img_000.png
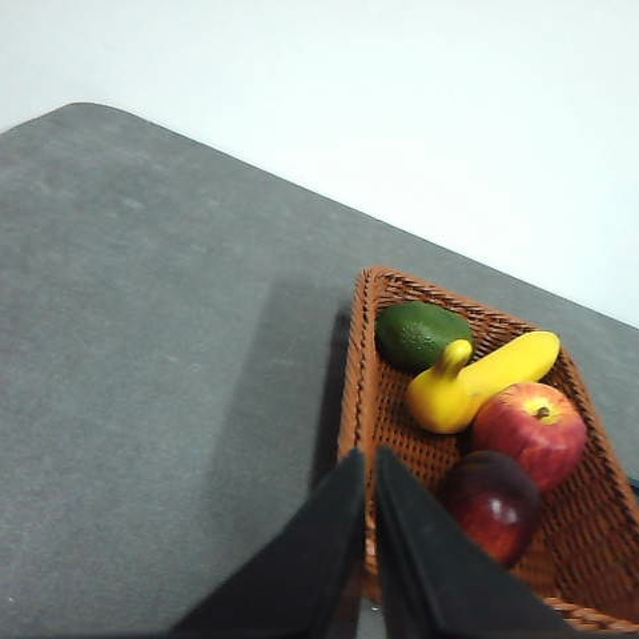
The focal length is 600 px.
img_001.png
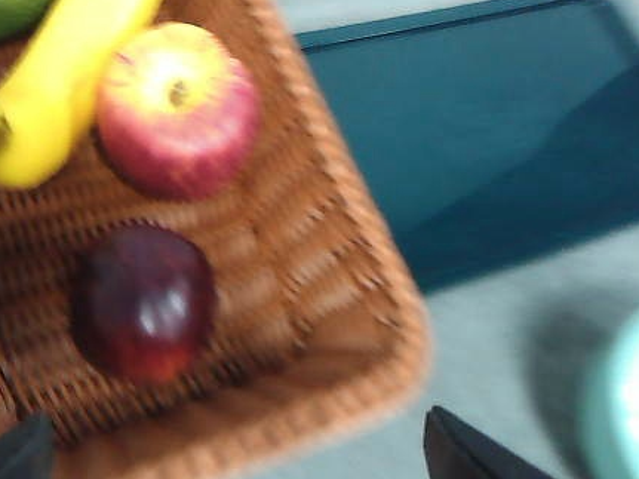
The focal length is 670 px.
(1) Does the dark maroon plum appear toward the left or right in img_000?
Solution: right
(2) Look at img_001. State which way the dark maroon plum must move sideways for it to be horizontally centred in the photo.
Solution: right
